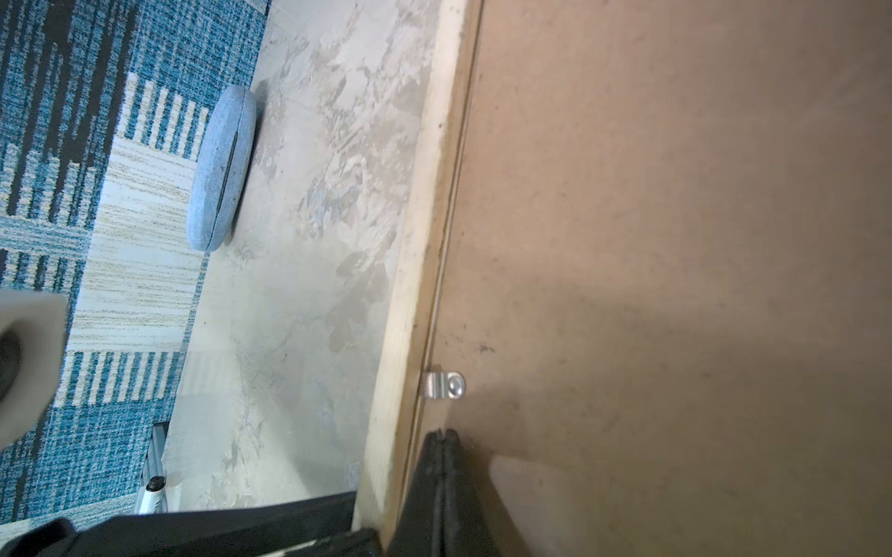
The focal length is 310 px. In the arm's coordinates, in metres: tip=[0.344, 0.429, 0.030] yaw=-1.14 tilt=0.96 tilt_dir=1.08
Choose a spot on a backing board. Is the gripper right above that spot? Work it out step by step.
Backing board: at (677, 193)
Going straight down, the gripper lands at: (457, 447)
Offset right in the picture ≈ 0.067 m
Offset up in the picture ≈ 0.059 m
Picture right, in the arm's axes = (cos(yaw), sin(yaw)) = (cos(-1.14), sin(-1.14)) = (0.418, -0.909)
Picture up, in the arm's axes = (-sin(yaw), cos(yaw)) = (0.909, 0.418)
Move = offset right × picture right + offset up × picture up = 0.067 × (0.418, -0.909) + 0.059 × (0.909, 0.418) = (0.082, -0.036) m
Goal = tip + move = (0.344, 0.429) + (0.082, -0.036) = (0.426, 0.393) m
Distance to move = √(0.082² + (-0.036)²) = 0.090 m
Lined up (within 0.02 m)? 0.090 ≥ 0.02, so no
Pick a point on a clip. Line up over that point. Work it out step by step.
Clip: at (447, 386)
Going straight down, the gripper lands at: (457, 447)
Offset right in the picture ≈ -0.003 m
Offset up in the picture ≈ 0.018 m
Picture right, in the arm's axes = (cos(yaw), sin(yaw)) = (cos(-1.14), sin(-1.14)) = (0.418, -0.909)
Picture up, in the arm's axes = (-sin(yaw), cos(yaw)) = (0.909, 0.418)
Move = offset right × picture right + offset up × picture up = -0.003 × (0.418, -0.909) + 0.018 × (0.909, 0.418) = (0.015, 0.010) m
Goal = tip + move = (0.344, 0.429) + (0.015, 0.010) = (0.359, 0.439) m
Distance to move = √(0.015² + 0.010²) = 0.018 m
Already lined up (within 0.02 m)? 0.018 < 0.02, so yes
